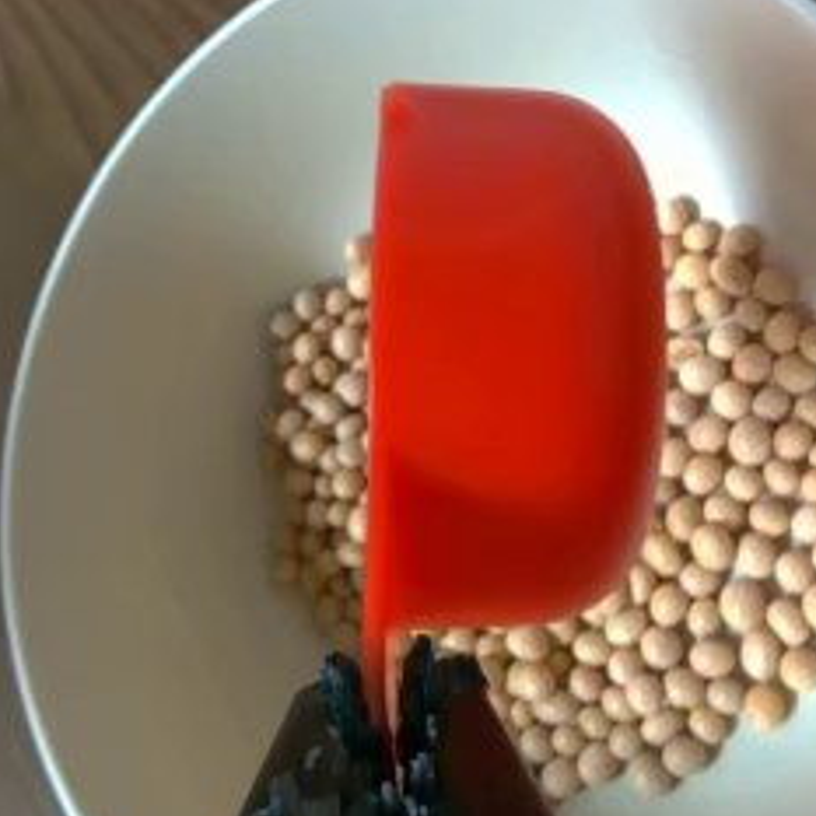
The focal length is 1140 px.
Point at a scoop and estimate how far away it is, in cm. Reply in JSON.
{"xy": [520, 260], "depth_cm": 10.0}
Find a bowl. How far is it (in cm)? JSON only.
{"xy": [590, 5], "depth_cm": 17.5}
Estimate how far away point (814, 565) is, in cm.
18.6
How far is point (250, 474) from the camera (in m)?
0.244
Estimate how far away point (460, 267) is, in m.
0.099
